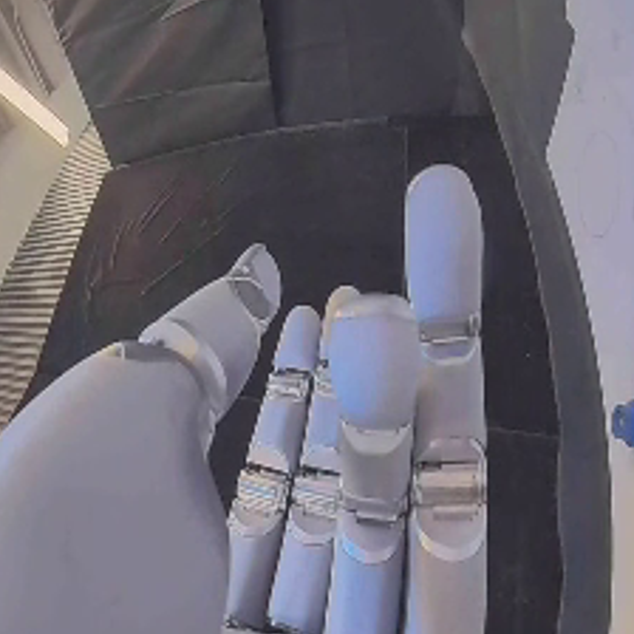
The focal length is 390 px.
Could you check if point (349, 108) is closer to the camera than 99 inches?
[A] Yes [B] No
A
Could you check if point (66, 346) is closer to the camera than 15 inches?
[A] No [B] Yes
A
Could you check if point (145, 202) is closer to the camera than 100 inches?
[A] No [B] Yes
B
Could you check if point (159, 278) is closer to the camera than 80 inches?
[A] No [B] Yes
B
